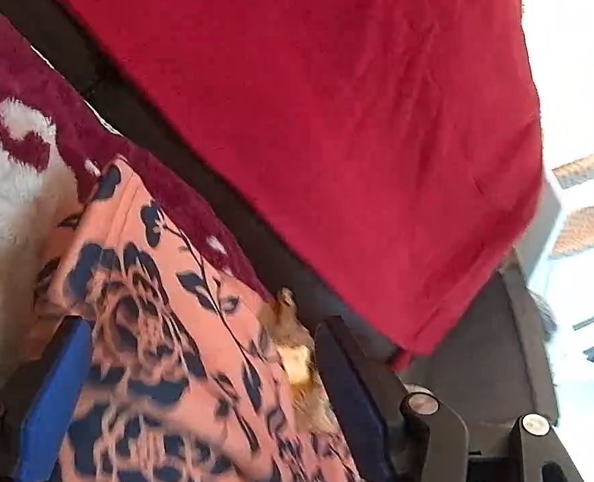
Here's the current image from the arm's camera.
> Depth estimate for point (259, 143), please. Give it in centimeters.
33 cm
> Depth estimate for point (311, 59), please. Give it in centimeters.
32 cm
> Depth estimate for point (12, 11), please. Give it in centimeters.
18 cm
